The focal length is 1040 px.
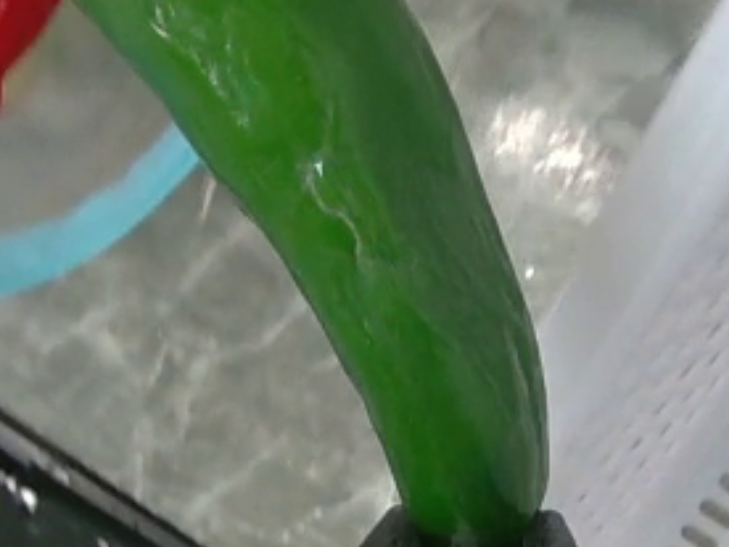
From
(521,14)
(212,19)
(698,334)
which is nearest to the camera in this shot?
(212,19)

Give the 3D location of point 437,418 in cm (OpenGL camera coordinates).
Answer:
(0.8, -1.7, -11.8)

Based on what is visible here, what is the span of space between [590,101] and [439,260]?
0.496 ft

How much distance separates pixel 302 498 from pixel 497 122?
135 mm

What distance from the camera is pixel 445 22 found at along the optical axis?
26.4 centimetres

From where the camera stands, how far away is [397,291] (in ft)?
0.37

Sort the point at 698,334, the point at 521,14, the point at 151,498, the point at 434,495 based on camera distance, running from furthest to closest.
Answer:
1. the point at 151,498
2. the point at 521,14
3. the point at 698,334
4. the point at 434,495

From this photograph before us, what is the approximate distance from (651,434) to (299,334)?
12.2 cm

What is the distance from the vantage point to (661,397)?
0.20 m

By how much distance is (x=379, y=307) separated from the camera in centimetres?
11.3

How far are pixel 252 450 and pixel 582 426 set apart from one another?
7.14 inches

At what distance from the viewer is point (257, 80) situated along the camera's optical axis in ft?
0.34

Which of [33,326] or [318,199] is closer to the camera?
[318,199]

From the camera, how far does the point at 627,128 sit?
249 mm

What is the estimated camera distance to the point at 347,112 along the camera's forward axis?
0.11 metres

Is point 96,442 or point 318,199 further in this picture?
point 96,442

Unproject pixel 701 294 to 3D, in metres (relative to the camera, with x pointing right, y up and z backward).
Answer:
(0.057, -0.003, -0.171)

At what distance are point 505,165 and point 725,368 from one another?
75 millimetres

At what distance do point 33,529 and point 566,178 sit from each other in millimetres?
240

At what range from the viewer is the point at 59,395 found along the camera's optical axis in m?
0.36

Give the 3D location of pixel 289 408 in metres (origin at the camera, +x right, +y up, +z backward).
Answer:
(-0.022, -0.041, -0.318)

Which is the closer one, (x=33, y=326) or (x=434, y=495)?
(x=434, y=495)

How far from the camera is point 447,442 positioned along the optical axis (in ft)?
0.39
